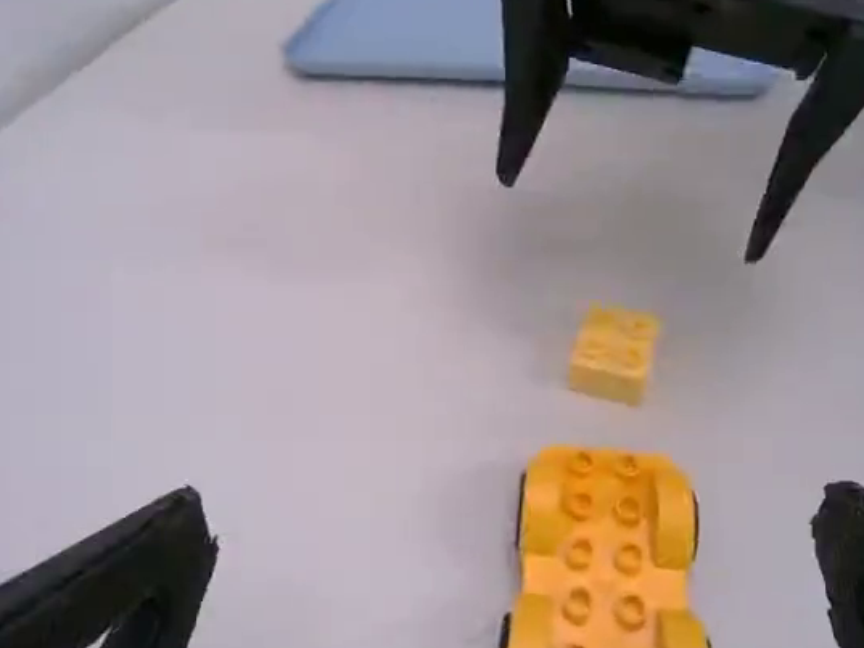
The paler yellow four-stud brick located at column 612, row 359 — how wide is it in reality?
1.2 inches
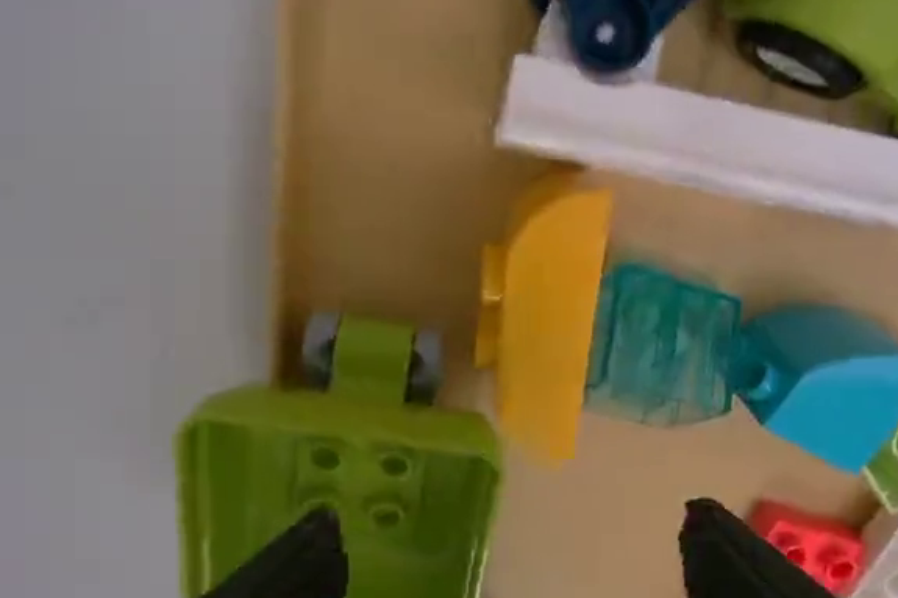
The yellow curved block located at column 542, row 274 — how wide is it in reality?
1.0 inches
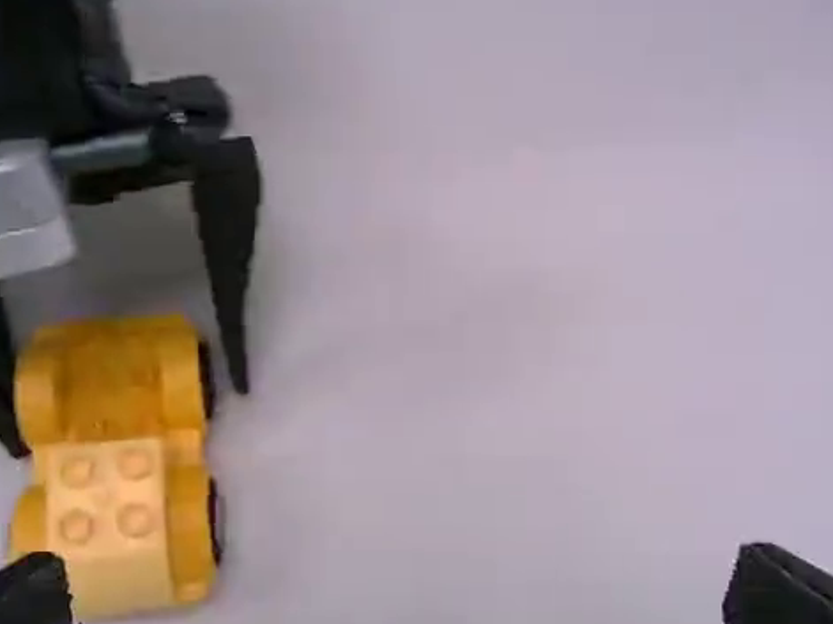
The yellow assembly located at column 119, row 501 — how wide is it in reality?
1.9 inches
